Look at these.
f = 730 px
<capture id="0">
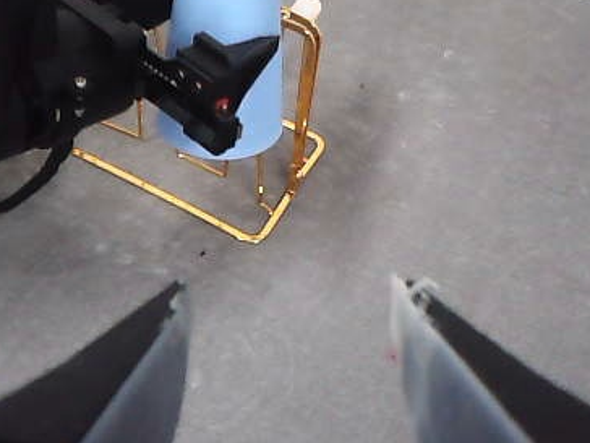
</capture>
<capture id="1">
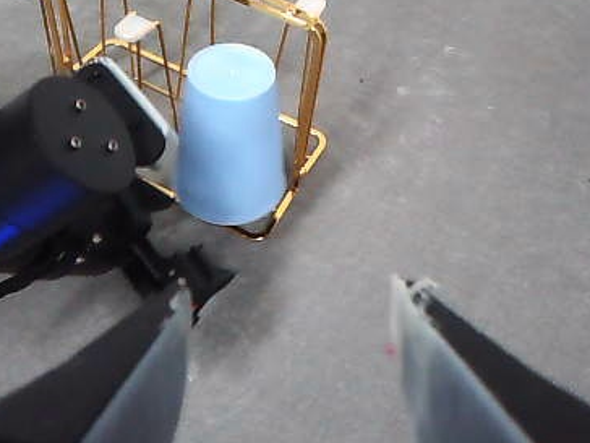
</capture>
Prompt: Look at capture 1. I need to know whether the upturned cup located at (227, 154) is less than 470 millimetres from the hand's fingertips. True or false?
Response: True

